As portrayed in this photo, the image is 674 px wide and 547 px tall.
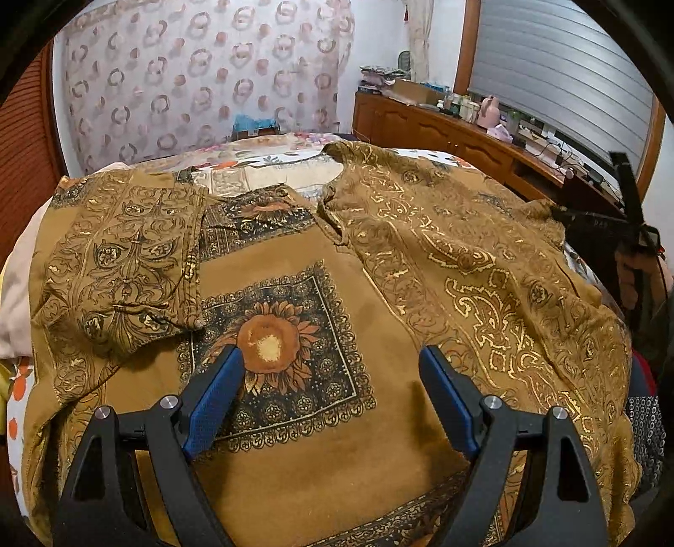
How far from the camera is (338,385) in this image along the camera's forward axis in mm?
113

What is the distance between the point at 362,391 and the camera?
112mm

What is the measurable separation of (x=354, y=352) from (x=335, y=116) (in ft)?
7.51

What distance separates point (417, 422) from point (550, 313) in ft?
0.49

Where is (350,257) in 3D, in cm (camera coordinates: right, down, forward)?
(1.3, -1.8, 17.7)

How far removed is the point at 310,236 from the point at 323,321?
7.5cm

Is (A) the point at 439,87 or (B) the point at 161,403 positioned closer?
(B) the point at 161,403

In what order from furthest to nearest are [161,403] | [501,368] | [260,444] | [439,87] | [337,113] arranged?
1. [337,113]
2. [439,87]
3. [501,368]
4. [260,444]
5. [161,403]

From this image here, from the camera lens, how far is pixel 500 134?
3.385 ft

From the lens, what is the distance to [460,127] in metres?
1.15

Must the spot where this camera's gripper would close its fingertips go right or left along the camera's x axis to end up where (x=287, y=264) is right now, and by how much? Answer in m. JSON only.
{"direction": "left", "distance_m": 0.027}

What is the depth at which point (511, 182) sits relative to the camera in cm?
100.5

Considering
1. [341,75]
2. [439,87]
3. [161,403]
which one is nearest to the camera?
[161,403]

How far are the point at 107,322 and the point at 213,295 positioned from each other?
0.235 ft

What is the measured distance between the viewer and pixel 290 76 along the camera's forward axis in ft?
5.00

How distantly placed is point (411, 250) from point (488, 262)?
0.06 meters

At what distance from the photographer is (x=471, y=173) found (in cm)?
36.4

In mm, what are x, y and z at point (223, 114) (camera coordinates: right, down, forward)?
(-801, -1273, 1534)

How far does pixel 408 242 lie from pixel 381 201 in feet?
0.23

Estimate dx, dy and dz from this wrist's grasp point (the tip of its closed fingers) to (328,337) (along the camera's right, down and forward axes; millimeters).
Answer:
(-1, -8, 0)

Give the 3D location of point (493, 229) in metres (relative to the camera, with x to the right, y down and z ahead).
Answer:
(0.170, -0.057, 0.231)

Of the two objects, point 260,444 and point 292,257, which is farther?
point 292,257

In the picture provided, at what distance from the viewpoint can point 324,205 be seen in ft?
0.73

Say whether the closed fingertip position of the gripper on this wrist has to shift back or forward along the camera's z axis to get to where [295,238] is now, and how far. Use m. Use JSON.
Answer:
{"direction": "forward", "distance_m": 0.056}

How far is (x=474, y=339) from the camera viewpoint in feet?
0.46

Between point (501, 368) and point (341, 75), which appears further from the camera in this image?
point (341, 75)

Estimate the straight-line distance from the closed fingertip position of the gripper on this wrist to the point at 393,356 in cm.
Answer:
3.2
